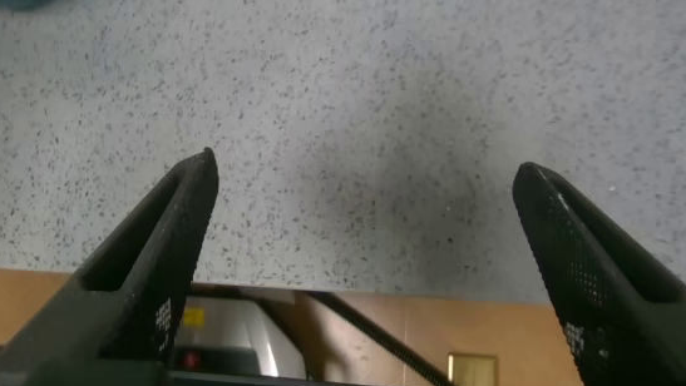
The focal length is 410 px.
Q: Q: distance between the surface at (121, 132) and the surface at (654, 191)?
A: 35.7 centimeters
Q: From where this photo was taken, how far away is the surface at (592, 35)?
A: 28.1 centimeters
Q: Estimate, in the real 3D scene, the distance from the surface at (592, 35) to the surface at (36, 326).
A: 33.5 centimeters
